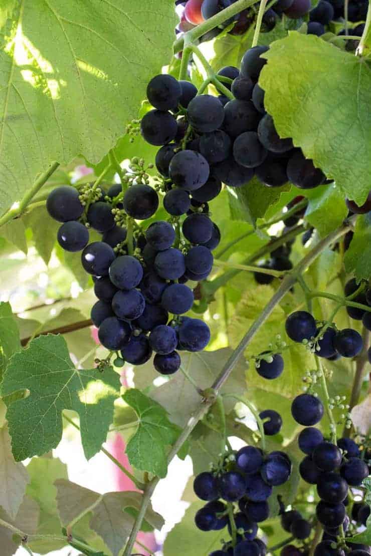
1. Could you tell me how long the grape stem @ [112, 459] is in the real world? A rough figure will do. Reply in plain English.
The physical length of the grape stem @ [112, 459] comes to roughly 6 centimetres.
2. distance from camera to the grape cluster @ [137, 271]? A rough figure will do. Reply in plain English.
The picture puts the grape cluster @ [137, 271] at a depth of 41 centimetres.
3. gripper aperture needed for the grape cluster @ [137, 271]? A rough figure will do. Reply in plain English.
The real-world width of the grape cluster @ [137, 271] is close to 6 centimetres.
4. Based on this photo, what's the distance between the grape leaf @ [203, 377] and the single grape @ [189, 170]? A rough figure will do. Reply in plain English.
The grape leaf @ [203, 377] and the single grape @ [189, 170] are 18 centimetres apart.
